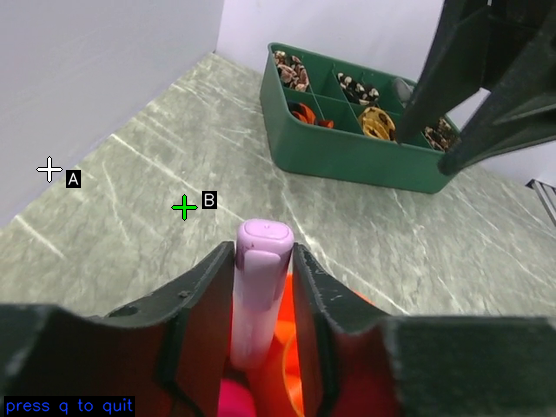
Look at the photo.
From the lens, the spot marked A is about 327 mm away.
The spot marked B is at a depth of 369 mm.
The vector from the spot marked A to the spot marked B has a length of 133 mm.
